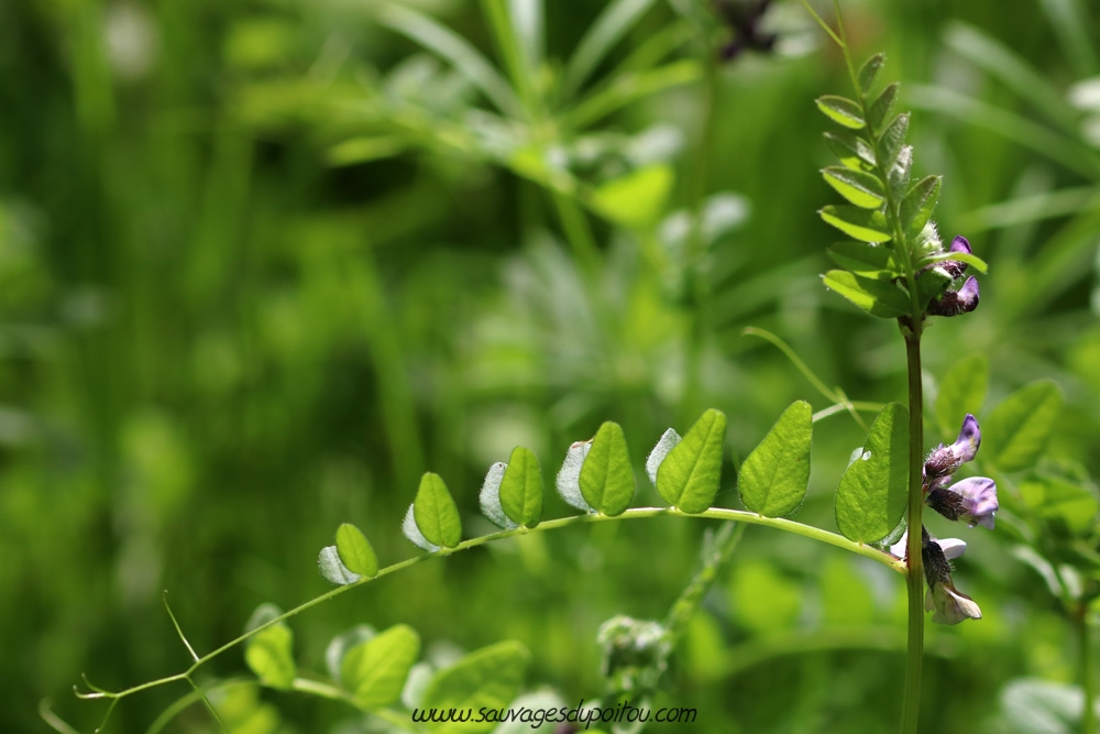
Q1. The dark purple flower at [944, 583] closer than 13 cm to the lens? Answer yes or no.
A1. No.

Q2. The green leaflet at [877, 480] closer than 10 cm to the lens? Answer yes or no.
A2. No.

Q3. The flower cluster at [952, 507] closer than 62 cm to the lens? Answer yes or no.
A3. Yes.

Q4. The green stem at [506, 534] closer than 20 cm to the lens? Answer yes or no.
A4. No.

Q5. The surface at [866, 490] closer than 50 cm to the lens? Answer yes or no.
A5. Yes.

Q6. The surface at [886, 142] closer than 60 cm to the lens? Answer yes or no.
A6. Yes.

